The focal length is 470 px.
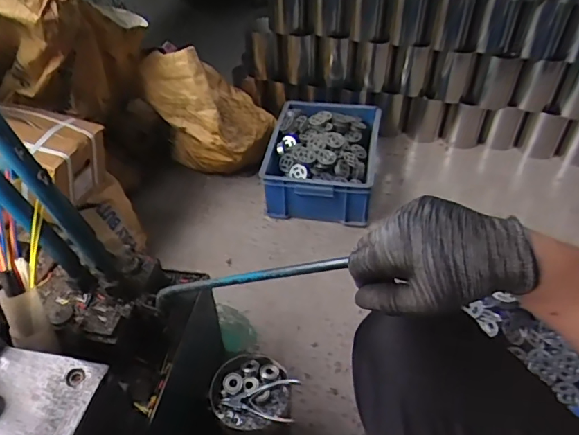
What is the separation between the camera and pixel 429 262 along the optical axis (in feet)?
1.249

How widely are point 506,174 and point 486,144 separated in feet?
0.399

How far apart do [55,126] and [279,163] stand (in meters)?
0.597

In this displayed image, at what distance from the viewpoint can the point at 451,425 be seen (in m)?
0.448

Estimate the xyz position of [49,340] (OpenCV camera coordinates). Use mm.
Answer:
(-313, 161, 620)

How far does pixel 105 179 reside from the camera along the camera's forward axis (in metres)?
1.218

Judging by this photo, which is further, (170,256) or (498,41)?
(498,41)

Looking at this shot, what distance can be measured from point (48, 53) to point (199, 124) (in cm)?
40.0

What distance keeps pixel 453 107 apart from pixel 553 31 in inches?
13.58

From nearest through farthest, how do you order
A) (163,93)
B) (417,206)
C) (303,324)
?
(417,206) < (303,324) < (163,93)

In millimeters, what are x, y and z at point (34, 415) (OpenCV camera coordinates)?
(-263, 204, 489)

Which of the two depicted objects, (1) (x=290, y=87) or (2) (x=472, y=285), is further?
(1) (x=290, y=87)

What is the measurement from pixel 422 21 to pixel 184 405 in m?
1.301

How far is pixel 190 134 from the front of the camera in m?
1.366

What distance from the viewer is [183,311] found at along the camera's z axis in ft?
2.619

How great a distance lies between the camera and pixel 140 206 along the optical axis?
1.269m

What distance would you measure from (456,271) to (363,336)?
0.575 feet

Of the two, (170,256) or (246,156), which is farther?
(246,156)

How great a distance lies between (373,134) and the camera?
153.1cm

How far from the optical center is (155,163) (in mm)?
1518

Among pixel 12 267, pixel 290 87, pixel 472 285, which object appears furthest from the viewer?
pixel 290 87

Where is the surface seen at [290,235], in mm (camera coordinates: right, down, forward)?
(3, 49, 1326)

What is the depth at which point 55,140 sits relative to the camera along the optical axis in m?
1.019
